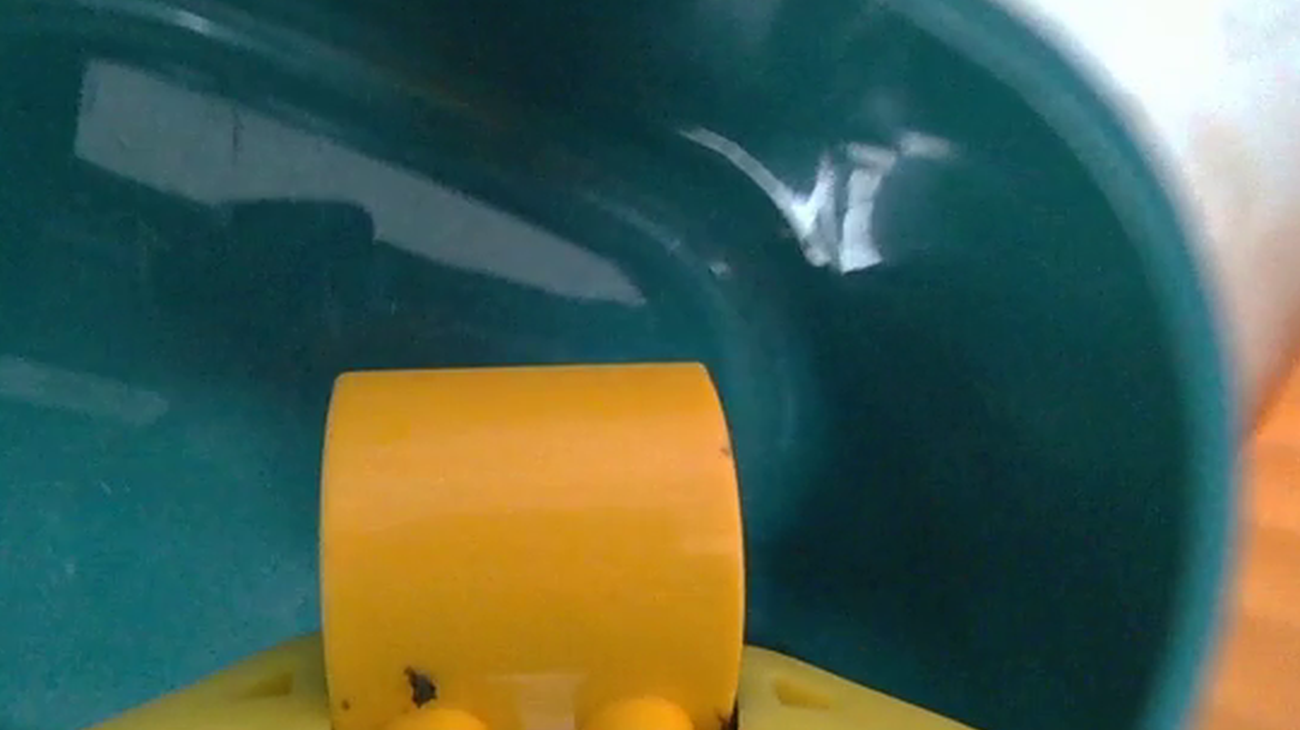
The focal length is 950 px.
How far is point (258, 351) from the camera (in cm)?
12.6
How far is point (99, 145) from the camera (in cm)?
11.9
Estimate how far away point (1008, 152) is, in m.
0.085
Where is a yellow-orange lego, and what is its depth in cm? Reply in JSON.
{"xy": [532, 529], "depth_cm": 7.0}
